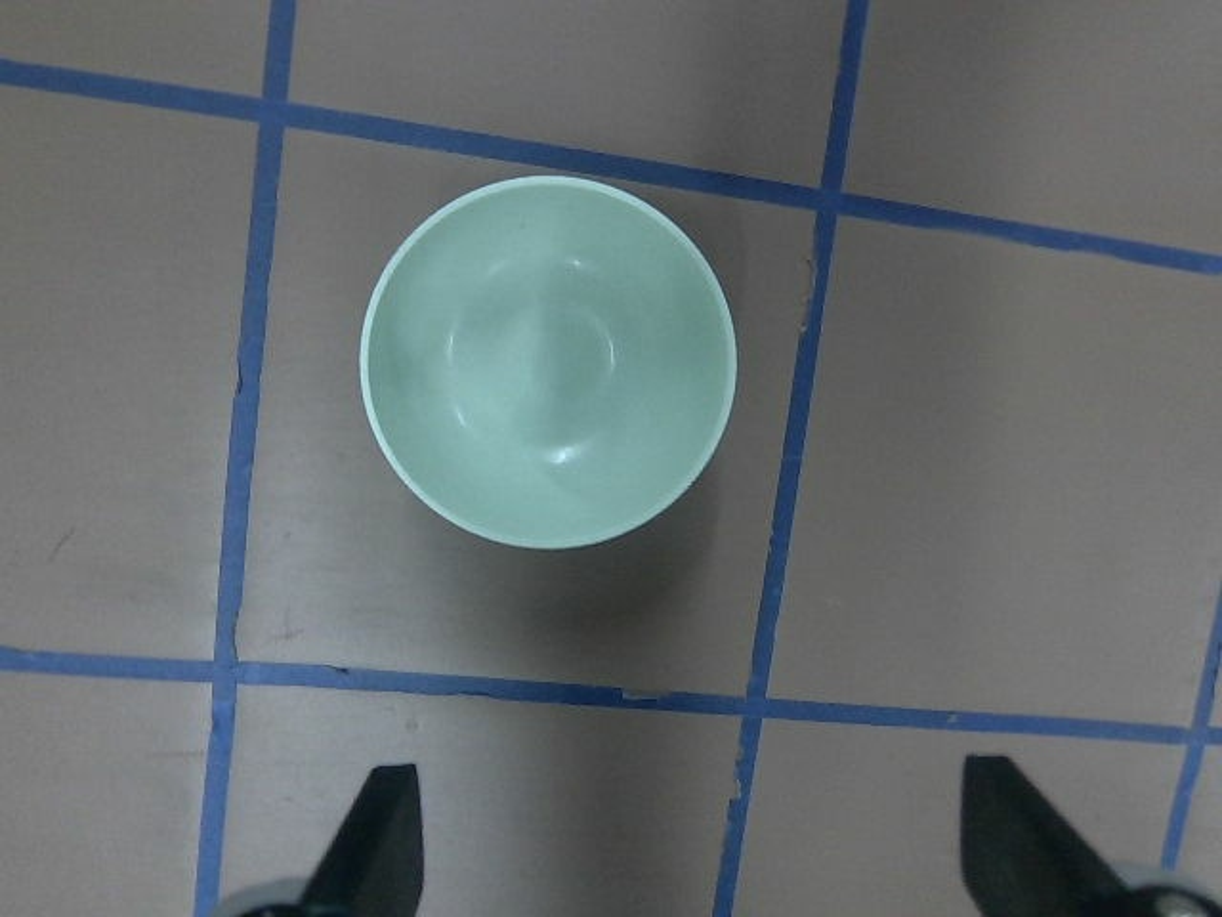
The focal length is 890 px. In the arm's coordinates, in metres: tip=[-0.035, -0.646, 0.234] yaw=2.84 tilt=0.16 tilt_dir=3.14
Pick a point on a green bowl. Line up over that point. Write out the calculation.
Green bowl: pixel (548, 363)
Going straight down, the gripper lands at: (565, 553)
Gap right in the picture ≈ -0.007 m
Gap up in the picture ≈ 0.086 m
Picture right, in the arm's axes = (cos(yaw), sin(yaw)) = (cos(2.84), sin(2.84)) = (-0.955, 0.297)
Picture up, in the arm's axes = (-sin(yaw), cos(yaw)) = (-0.297, -0.955)
Move = gap right * picture right + gap up * picture up = -0.007 * (-0.955, 0.297) + 0.086 * (-0.297, -0.955) = (-0.019, -0.084) m
New position = tip + move = (-0.035, -0.646) + (-0.019, -0.084) = (-0.054, -0.730) m
Length of the move = sqrt((-0.019)^2 + (-0.084)^2) = 0.086 m
Already lined up (within 0.02 m)? 0.086 >= 0.02, so no
